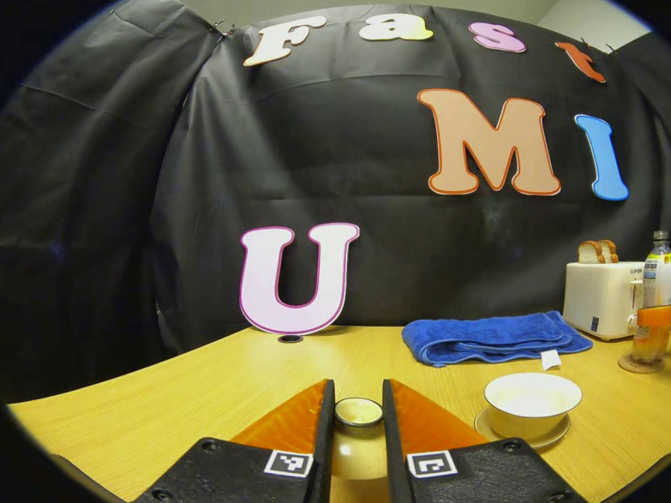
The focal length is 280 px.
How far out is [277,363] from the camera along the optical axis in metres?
0.420

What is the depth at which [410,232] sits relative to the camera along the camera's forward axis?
0.648m

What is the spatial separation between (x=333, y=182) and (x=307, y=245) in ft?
0.667

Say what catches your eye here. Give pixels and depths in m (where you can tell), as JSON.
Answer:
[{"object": "small white tag", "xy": [551, 360], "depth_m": 0.301}, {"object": "bottle", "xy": [659, 278]}, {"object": "wooden table", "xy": [189, 402], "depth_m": 0.247}, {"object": "coaster", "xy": [637, 366]}, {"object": "folded blue towel", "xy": [495, 336], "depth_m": 0.419}, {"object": "open white teacup", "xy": [533, 396], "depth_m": 0.167}]

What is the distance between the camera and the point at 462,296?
0.619 m

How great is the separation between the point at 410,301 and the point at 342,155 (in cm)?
46.7

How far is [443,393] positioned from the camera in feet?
0.930

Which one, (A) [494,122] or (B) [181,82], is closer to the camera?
(A) [494,122]

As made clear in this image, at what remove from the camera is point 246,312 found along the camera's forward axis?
674 mm

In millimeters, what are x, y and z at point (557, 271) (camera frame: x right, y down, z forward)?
(601, 57, 566)

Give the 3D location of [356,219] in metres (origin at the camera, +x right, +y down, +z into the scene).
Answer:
(0.051, -0.090, 0.680)

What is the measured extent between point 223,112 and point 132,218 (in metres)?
0.551

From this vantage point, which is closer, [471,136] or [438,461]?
[438,461]

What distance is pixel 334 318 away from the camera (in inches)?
24.24

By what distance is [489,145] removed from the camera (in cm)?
60.1

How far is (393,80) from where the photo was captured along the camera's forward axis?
2.138 feet

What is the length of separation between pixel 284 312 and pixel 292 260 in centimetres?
16.4
